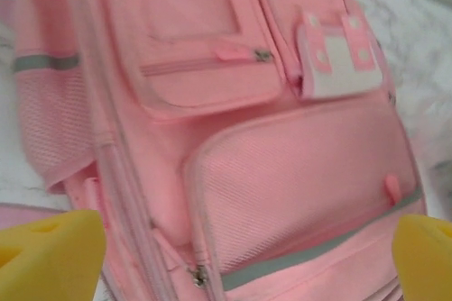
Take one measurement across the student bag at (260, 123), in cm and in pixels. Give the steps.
Real size ≈ 31.3 cm
Edges: (20, 123), (401, 123)
Apparent size = 401 - 20 = 381 px
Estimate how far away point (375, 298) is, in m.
0.26
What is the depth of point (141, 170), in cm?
21.5
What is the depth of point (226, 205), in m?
0.22
